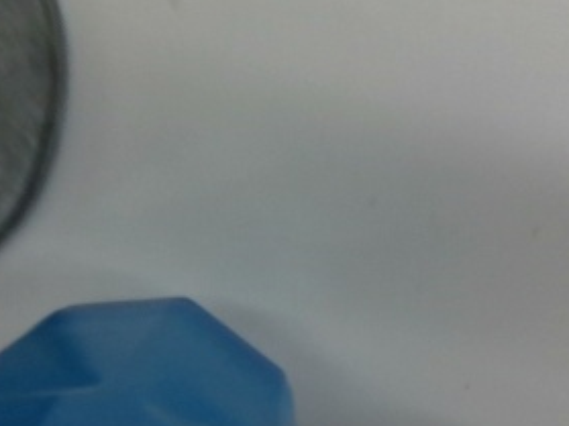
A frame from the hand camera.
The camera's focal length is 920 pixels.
> Work out how far pixel x=386, y=186 is from the camera's viewpoint. A rough figure will do. Reply in plain English.
Estimated at 161 millimetres.
> Need depth of pixel x=439, y=331 from the camera. A rough figure will do. Reply in plain English.
Somewhere near 164 millimetres.
> What depth would a depth sensor at the camera report for pixel x=45, y=182? A rough figure will do. Reply in plain English.
I'd say 168 millimetres.
